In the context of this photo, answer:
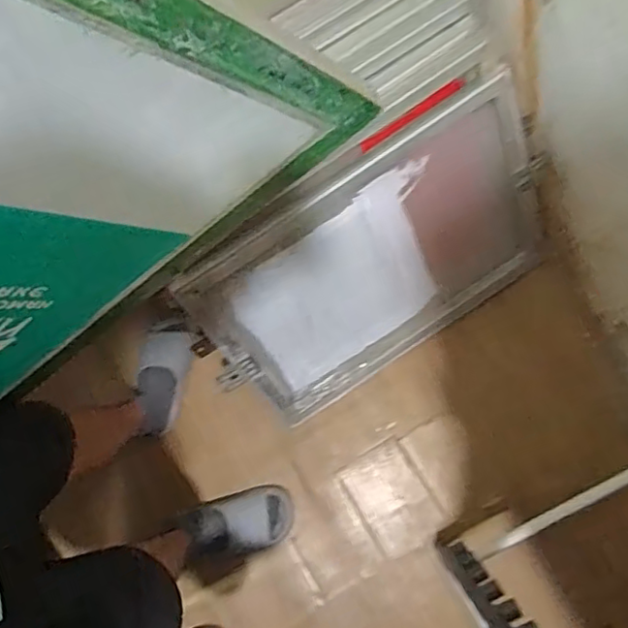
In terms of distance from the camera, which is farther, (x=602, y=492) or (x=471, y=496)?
(x=471, y=496)

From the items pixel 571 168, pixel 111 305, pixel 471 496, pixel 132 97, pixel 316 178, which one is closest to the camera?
pixel 111 305

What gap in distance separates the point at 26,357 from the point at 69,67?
0.365 meters

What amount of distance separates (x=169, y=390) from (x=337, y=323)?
38.9 cm

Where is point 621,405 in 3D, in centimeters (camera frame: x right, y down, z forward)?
(58.8, 17.5, 116.6)

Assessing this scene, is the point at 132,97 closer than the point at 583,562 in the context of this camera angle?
Yes

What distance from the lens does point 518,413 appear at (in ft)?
4.055

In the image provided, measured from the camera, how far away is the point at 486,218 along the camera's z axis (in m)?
1.218

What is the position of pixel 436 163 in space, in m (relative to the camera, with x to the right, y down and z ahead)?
(0.218, -0.268, 1.086)

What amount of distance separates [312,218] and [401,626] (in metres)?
0.843

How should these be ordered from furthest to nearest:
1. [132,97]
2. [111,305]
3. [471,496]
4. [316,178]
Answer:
[471,496]
[316,178]
[132,97]
[111,305]

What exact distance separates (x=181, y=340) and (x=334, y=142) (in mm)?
845

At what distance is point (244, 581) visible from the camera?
1.293 metres

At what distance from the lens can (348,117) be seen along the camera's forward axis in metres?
0.508

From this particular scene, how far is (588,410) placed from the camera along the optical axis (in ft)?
3.898

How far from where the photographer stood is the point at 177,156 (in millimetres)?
910

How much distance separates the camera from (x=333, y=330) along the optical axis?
4.039 ft

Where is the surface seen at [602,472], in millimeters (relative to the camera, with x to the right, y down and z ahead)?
(554, 304, 1173)

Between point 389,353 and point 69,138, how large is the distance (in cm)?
75.8

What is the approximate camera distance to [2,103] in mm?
771

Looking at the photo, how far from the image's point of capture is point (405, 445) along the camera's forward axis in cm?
130.2

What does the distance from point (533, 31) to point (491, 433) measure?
2.472 ft

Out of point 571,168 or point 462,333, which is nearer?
point 571,168
